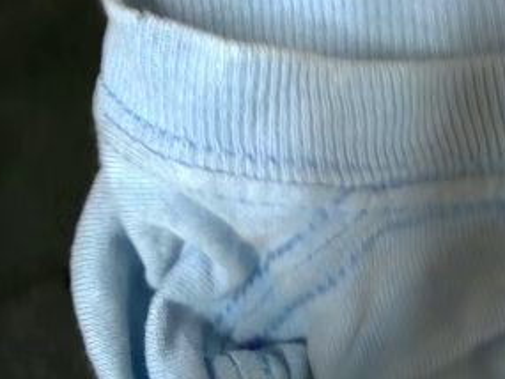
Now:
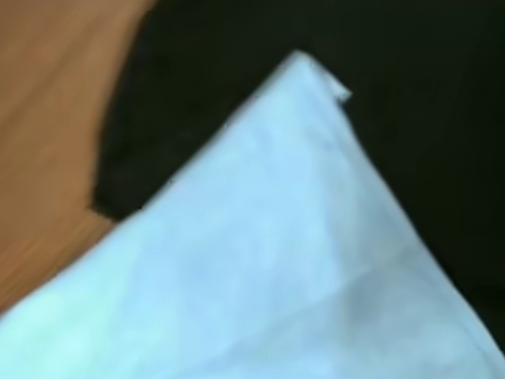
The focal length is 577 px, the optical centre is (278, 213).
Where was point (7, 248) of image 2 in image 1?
out of view
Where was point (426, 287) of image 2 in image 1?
out of view
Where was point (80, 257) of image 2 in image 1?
out of view
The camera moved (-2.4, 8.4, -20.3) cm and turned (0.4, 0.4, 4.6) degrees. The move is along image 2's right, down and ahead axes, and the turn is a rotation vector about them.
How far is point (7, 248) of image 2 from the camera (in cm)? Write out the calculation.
Same point in image 1: out of view, so can't triangulate
Depth by eye ~ 37.4 cm
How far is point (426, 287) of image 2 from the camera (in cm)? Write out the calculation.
Same point in image 1: out of view, so can't triangulate
Depth by eye ~ 31.7 cm
